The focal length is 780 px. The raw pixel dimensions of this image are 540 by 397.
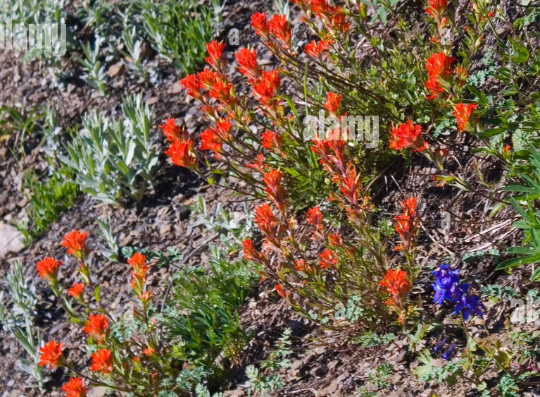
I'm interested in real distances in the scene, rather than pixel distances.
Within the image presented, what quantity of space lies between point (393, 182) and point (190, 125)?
1.46 meters

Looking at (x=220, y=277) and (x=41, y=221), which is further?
(x=41, y=221)

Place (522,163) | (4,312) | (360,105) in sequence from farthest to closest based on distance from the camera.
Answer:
1. (4,312)
2. (360,105)
3. (522,163)

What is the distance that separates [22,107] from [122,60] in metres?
0.75

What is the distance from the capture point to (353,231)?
361 centimetres

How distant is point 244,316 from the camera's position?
3.69 meters

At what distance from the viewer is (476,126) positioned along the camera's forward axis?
3.03m

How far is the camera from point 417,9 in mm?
4231

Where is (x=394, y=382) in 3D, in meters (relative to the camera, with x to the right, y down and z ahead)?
(0.49, 0.72, 3.05)

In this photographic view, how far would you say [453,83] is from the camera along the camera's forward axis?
3107 millimetres

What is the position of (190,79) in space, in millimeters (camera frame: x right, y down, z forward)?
(-341, -514, 3392)

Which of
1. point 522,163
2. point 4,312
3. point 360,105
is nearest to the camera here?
point 522,163

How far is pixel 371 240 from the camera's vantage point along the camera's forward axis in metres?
3.13

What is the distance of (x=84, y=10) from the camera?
556 centimetres

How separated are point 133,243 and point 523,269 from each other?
2187mm

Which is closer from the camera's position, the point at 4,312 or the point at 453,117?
the point at 453,117

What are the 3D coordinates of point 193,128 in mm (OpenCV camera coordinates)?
(-447, -414, 4667)

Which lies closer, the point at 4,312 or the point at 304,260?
the point at 304,260

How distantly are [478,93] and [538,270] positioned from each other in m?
0.87

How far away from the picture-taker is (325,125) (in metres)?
3.60

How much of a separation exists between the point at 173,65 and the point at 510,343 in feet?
9.83

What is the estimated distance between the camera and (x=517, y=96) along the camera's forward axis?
354cm

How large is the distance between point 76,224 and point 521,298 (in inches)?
106
